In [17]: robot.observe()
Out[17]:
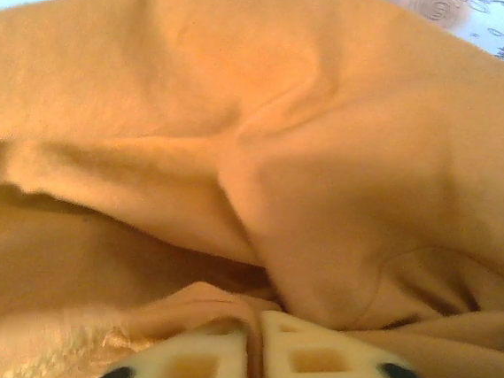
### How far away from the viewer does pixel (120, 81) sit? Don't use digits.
Five inches.

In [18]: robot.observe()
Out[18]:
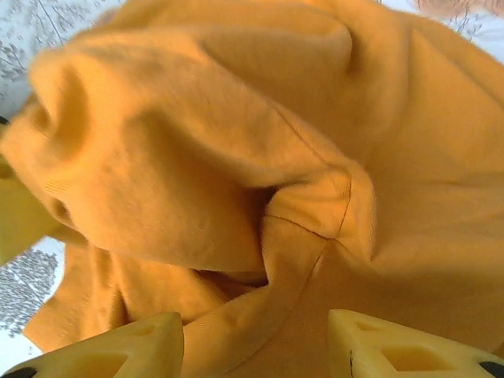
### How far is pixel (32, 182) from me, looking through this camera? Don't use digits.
Four inches.

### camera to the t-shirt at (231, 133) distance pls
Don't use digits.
Four inches.

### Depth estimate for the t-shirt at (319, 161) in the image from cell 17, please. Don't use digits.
Five inches.

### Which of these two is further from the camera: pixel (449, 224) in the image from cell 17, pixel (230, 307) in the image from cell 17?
Pixel (449, 224) in the image from cell 17.

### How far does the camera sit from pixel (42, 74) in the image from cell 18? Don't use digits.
Three inches.

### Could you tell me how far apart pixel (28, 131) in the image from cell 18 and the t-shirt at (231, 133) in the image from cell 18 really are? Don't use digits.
Two inches.

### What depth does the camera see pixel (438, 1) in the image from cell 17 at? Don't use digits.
Eight inches.

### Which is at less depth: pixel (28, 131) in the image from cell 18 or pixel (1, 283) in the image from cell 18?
Pixel (28, 131) in the image from cell 18.

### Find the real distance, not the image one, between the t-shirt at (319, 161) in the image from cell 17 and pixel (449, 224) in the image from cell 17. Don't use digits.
Two inches.

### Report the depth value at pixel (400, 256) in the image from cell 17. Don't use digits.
Five inches.

